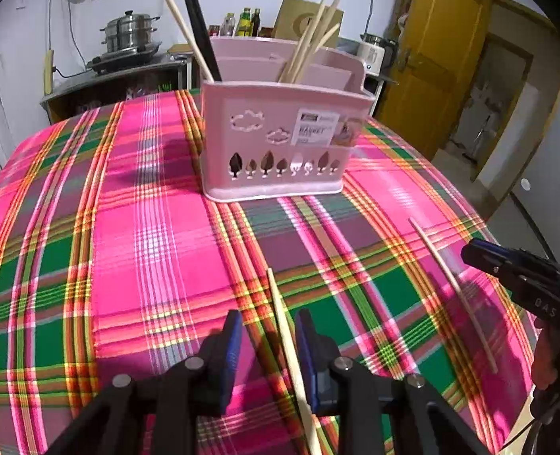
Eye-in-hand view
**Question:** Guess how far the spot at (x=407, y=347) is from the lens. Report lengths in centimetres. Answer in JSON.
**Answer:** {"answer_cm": 14.9}

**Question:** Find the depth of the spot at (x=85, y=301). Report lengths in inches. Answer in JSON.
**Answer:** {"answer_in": 5.1}

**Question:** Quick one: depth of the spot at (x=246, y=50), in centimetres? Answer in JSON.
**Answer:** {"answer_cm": 19.6}

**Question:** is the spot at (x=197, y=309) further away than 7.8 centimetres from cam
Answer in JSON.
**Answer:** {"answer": true}

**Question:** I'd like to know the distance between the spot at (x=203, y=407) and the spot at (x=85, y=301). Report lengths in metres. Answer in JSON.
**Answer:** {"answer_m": 0.135}

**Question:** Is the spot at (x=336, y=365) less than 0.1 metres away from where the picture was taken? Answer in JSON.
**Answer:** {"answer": true}

